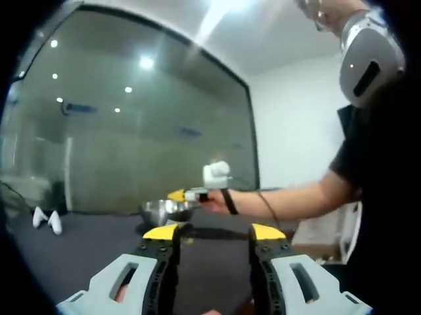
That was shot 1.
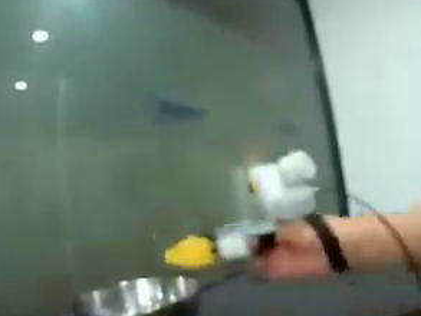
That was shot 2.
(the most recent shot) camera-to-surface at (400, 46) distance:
136.6 centimetres
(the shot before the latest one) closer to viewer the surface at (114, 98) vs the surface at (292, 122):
The surface at (114, 98)
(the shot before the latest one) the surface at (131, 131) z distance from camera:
72.0 centimetres
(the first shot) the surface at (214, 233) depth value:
41.5 centimetres
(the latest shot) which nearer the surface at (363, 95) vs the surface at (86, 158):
The surface at (86, 158)
